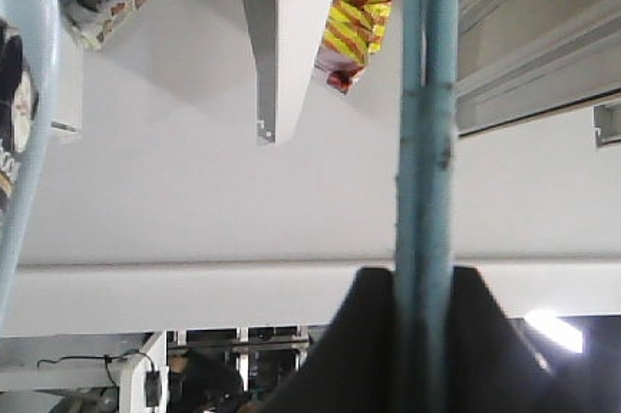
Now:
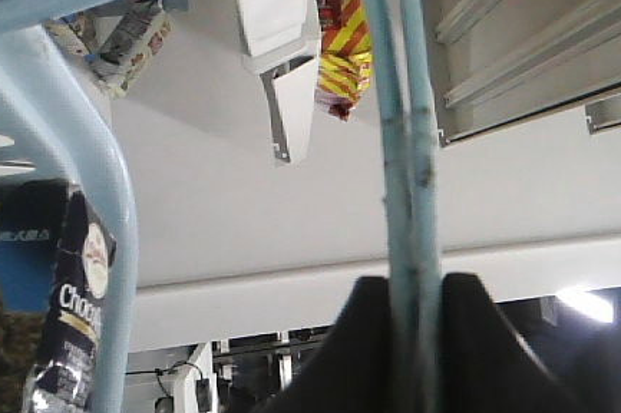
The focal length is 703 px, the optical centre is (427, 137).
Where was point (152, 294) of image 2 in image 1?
[106, 272]
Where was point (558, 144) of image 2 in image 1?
[561, 155]
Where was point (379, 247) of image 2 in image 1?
[357, 247]
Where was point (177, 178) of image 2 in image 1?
[148, 148]
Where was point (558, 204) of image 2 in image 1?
[555, 219]
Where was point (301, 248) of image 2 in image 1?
[276, 239]
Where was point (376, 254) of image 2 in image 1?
[353, 254]
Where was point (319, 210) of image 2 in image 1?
[299, 199]
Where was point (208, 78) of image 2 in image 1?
[194, 43]
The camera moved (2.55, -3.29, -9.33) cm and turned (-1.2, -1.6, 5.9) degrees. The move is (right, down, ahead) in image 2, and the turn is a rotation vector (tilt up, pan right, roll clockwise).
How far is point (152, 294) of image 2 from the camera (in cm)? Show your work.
Match in image 1: (106, 272)
Lens distortion: small
Without the rotation = (106, 272) rotated by (1.2, 1.6, -5.9) degrees = (145, 286)
Disparity in y = 286 − 294 = -8 px, too small to triangulate
Depth by eye ≈ 121.6 cm
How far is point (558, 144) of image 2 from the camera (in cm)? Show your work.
Match in image 1: (561, 155)
Lens distortion: small
Without the rotation = (561, 155) rotated by (1.2, 1.6, -5.9) degrees = (582, 125)
Disparity in x = 582 − 558 = 24 px
Pixels from centre = 582 − 427 = 155 px
Depth = (focal length × move right − pixels from centre × move ahead) / disparity = (703 × 2.55 − 155 × (-9.33)) / 24 = (1792.65 − (-1446.15)) / 24 = 3238.8 / 24 = 135.0 cm
